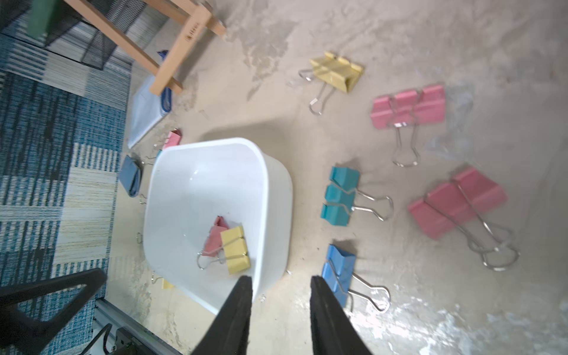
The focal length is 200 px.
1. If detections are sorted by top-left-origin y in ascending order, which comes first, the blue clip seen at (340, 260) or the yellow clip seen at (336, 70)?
The yellow clip
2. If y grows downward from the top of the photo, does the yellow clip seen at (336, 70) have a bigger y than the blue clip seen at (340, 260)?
No
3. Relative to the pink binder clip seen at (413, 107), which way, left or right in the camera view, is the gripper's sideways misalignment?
Left
